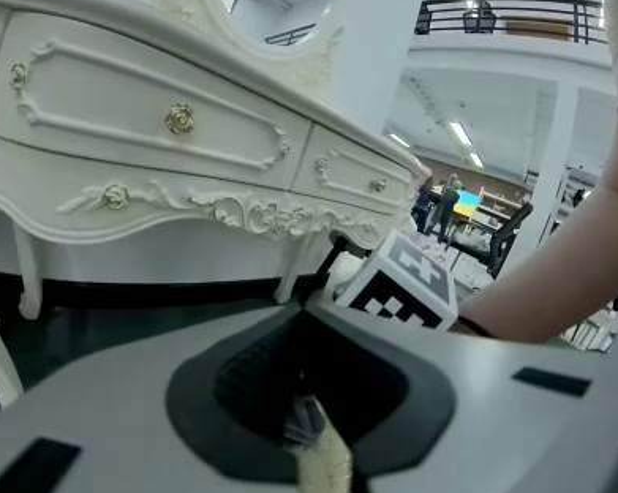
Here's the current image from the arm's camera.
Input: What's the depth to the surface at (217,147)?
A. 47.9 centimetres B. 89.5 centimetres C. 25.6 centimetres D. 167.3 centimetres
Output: C
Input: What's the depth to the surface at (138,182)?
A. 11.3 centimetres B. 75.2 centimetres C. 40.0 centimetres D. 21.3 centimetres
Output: D
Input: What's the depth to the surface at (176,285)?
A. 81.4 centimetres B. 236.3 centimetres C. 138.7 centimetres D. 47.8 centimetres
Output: A
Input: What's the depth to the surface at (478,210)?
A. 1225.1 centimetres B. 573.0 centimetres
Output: B
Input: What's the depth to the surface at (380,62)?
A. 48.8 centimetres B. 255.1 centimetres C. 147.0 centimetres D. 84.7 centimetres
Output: D
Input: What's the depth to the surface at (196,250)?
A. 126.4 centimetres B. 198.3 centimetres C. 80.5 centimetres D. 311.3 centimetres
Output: C
